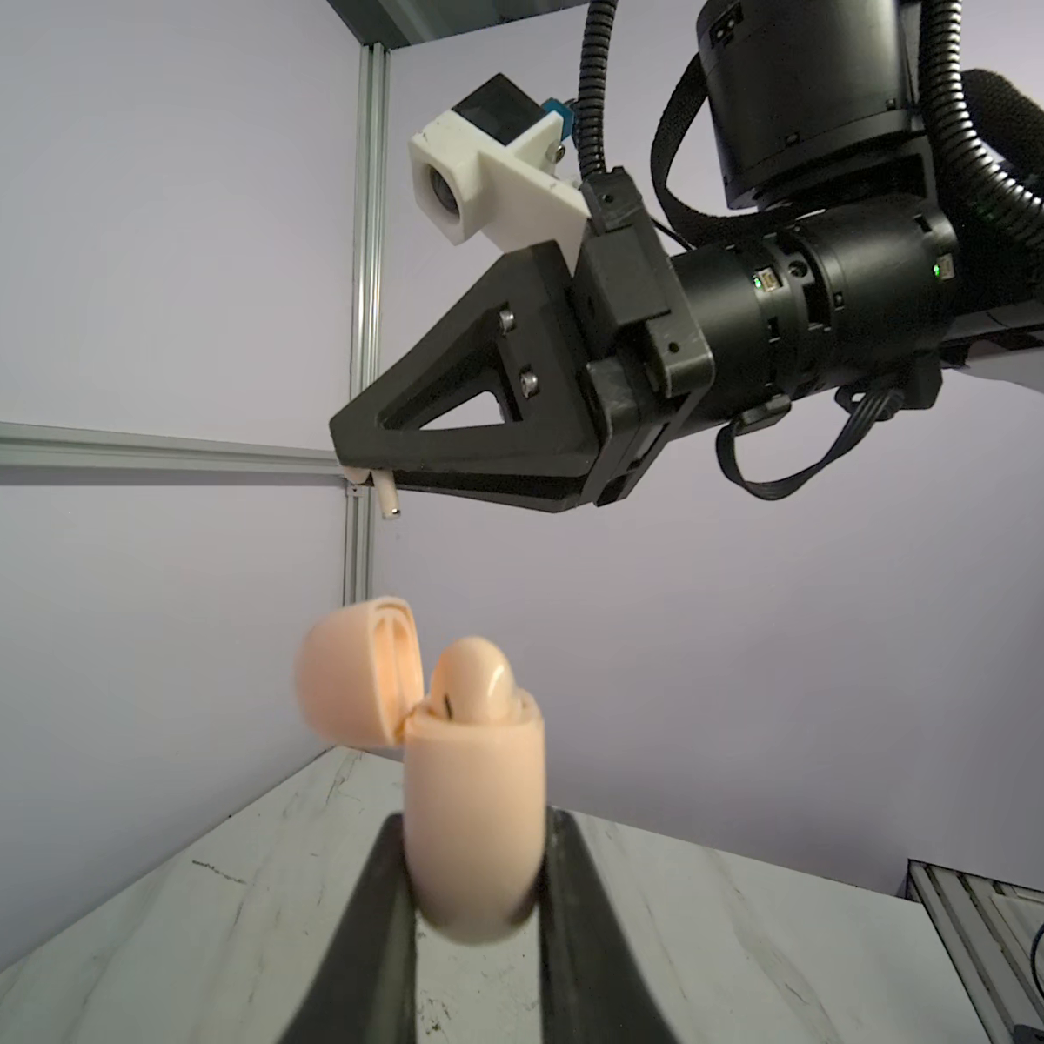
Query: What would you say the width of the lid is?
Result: 19 mm.
